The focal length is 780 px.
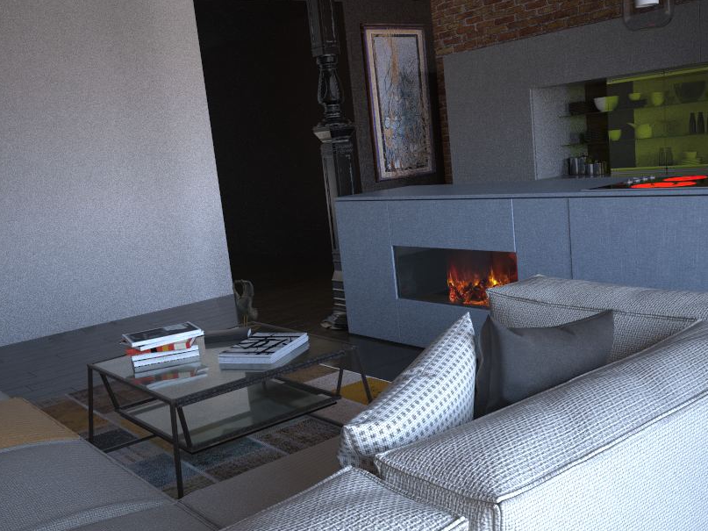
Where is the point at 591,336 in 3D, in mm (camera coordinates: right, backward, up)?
(514, -1672, -154)

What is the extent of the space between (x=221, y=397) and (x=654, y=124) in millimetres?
4142

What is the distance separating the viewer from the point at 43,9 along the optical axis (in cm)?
561

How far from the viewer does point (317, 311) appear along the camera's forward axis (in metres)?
5.56

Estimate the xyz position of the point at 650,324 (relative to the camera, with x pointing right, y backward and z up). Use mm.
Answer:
(761, -1985, -151)

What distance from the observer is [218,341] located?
3.16 meters

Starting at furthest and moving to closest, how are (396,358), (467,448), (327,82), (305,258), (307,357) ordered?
(305,258), (327,82), (396,358), (307,357), (467,448)

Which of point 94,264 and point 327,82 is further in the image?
point 94,264

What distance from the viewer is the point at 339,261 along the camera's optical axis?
196 inches

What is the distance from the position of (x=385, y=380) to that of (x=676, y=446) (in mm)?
2510

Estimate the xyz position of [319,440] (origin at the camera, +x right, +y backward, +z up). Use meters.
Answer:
(-0.14, -3.05, -0.69)

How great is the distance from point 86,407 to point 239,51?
5799 millimetres

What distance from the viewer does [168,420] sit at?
9.52ft

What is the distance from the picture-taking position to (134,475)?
200 cm

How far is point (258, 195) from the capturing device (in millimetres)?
8968

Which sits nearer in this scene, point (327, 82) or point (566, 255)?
point (566, 255)

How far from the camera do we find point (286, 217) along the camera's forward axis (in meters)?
8.58

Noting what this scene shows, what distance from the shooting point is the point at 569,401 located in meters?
1.34

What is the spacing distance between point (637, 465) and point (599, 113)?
19.0 feet

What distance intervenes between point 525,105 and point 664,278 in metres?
3.51

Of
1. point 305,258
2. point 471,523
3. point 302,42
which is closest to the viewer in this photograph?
point 471,523

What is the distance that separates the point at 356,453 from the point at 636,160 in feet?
17.2

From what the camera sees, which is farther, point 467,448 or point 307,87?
point 307,87
